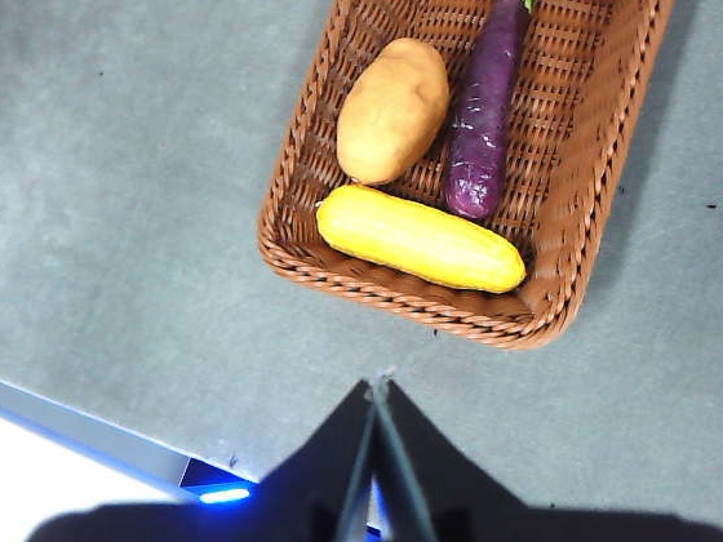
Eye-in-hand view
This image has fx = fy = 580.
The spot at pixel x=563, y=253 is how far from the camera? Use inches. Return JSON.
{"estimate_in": 12}
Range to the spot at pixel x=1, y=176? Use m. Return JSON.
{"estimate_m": 0.49}
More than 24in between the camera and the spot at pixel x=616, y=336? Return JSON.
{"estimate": false}
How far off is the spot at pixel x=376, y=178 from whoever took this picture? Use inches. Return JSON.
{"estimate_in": 14}
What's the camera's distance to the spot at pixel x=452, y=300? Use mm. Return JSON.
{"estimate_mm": 333}
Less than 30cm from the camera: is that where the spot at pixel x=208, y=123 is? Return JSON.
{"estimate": false}
